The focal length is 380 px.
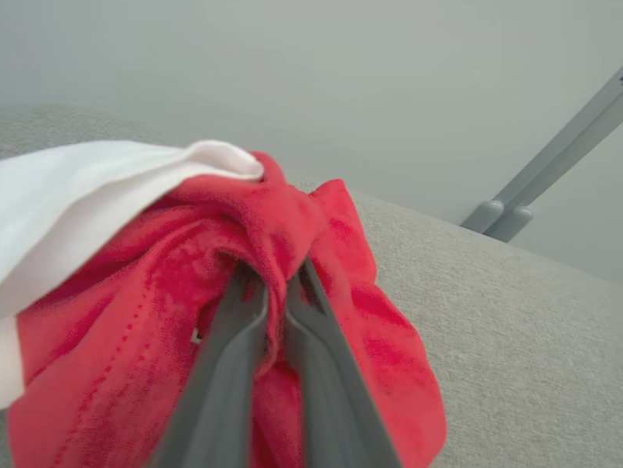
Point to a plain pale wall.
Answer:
(264,48)

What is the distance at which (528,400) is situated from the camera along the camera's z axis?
0.645 ft

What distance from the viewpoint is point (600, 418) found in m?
0.208

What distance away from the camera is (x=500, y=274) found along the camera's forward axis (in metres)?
0.253

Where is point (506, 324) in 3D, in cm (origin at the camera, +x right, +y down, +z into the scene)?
(10.9, 5.1, 22.6)

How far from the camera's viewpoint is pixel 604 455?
193mm

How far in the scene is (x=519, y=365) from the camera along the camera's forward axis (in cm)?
21.0

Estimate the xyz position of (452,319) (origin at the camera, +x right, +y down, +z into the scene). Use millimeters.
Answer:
(74, 46, 210)

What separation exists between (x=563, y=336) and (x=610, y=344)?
0.130 ft

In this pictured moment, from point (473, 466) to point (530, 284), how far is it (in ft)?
0.456

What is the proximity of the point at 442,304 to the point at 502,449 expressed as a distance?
2.81 inches

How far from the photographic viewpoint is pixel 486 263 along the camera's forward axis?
25.6 cm

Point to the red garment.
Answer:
[118, 342]

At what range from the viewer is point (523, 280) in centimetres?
26.1

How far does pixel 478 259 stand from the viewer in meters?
0.254
